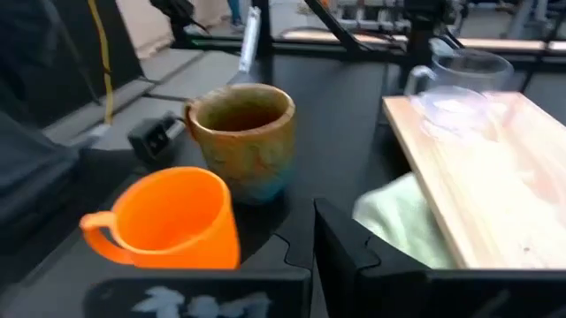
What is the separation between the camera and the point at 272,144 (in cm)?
26.5

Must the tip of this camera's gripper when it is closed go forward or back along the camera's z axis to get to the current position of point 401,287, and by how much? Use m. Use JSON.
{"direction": "back", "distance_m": 0.068}

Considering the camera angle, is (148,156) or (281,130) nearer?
(281,130)

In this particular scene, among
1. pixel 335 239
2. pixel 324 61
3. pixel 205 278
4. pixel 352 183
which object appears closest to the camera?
pixel 205 278

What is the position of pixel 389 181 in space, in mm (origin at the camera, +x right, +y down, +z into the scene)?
(132, 25, 359)

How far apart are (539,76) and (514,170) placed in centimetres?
40.6

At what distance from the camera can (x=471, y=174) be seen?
0.964 feet

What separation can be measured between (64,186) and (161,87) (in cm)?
244.2

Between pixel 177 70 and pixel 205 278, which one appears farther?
pixel 177 70

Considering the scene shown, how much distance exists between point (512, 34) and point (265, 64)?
264.7 centimetres

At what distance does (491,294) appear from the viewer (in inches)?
1.39

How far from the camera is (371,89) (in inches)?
21.76

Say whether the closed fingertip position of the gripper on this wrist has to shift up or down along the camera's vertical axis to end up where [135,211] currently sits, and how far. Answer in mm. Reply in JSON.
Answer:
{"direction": "down", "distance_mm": 22}

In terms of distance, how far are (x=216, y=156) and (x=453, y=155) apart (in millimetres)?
258

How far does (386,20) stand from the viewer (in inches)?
92.77

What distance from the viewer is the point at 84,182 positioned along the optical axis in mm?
726

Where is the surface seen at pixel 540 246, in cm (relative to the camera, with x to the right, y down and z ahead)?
(20.5, 6.8, 22.7)

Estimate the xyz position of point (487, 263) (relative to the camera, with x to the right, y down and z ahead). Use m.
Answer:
(0.155, 0.078, 0.217)

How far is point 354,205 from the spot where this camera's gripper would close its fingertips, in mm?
236

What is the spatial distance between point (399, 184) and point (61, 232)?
0.682 meters

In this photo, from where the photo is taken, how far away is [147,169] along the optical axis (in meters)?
0.401

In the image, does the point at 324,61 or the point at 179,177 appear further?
the point at 324,61

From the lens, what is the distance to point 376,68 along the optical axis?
62.7 centimetres

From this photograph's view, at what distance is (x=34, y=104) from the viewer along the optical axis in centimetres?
213.2

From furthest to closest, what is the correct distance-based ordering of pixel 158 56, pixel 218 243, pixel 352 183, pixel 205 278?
pixel 158 56 → pixel 352 183 → pixel 218 243 → pixel 205 278

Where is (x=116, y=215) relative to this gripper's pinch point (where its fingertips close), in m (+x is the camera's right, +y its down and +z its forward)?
(-0.135, 0.022, 0.101)

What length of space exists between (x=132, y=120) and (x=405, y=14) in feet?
7.654
